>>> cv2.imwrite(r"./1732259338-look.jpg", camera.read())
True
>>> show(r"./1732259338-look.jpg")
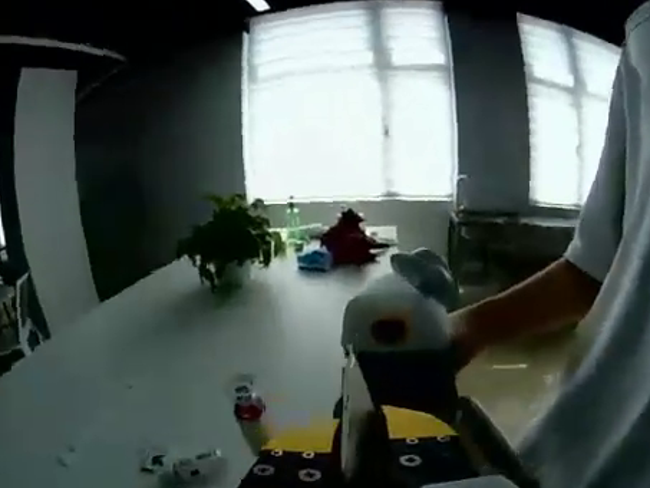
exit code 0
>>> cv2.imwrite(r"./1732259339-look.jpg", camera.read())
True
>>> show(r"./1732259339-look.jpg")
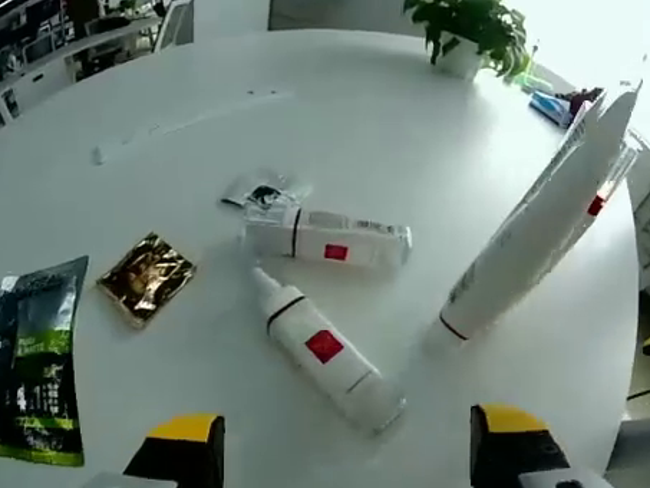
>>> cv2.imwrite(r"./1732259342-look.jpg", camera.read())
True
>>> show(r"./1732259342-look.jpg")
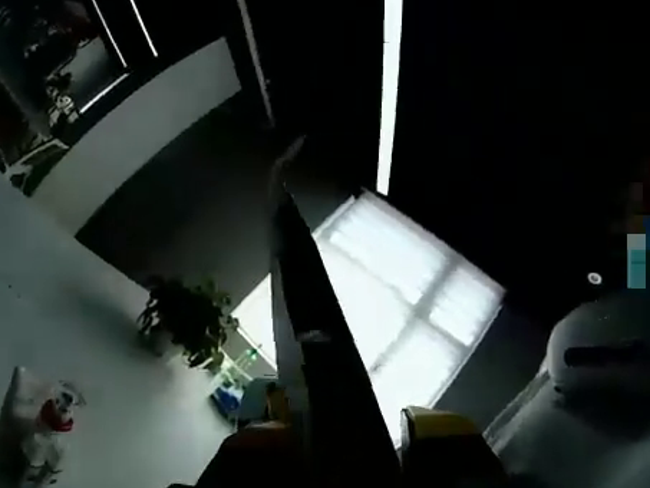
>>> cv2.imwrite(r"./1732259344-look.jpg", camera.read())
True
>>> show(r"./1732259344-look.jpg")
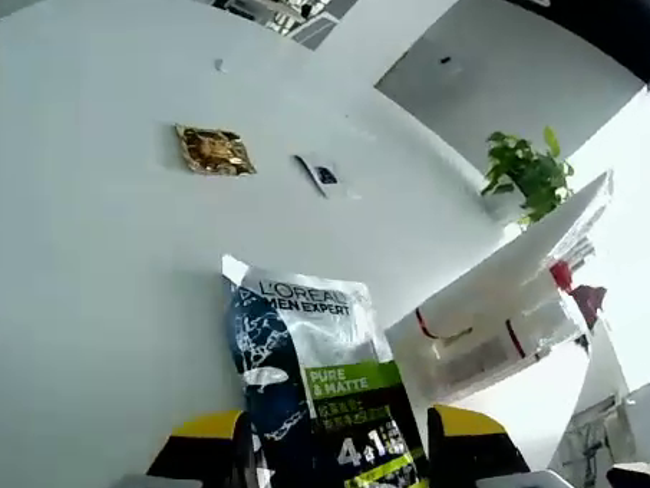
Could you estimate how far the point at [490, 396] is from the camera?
It's about 0.24 meters away.
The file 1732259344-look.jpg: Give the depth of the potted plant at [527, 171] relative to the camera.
0.74 meters, roughly.
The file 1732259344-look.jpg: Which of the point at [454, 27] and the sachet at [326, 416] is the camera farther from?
Farther: the point at [454, 27]
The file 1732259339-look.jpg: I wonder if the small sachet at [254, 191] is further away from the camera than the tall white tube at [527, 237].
yes
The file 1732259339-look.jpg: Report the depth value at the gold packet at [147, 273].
I'd estimate 0.19 meters.
